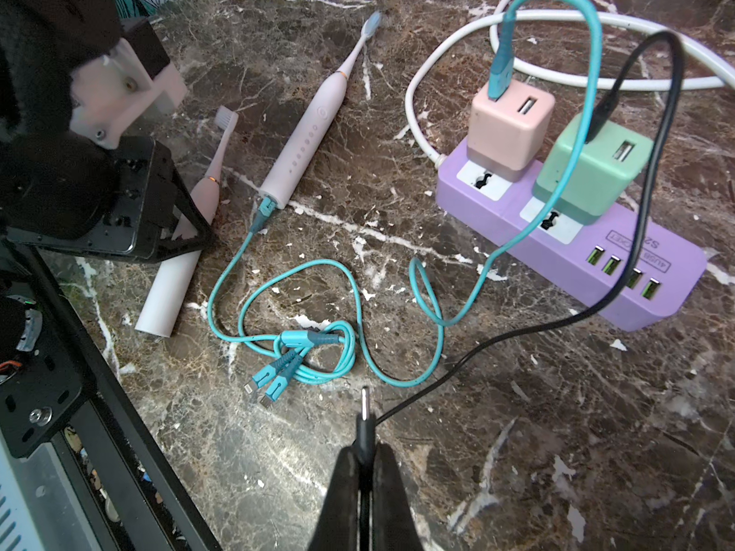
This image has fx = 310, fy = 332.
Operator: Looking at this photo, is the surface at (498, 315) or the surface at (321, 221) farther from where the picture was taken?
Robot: the surface at (321, 221)
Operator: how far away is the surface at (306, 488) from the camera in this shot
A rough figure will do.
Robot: 193 mm
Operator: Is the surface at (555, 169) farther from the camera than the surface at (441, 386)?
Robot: no
